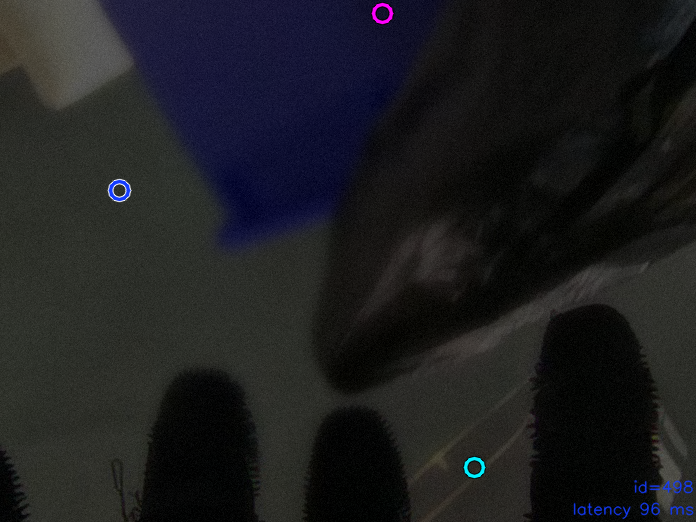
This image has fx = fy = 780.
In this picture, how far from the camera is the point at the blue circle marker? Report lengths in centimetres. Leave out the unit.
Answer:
62.5
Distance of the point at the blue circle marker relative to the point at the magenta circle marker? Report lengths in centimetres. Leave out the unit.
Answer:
48.6
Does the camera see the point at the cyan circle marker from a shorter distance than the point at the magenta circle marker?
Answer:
No
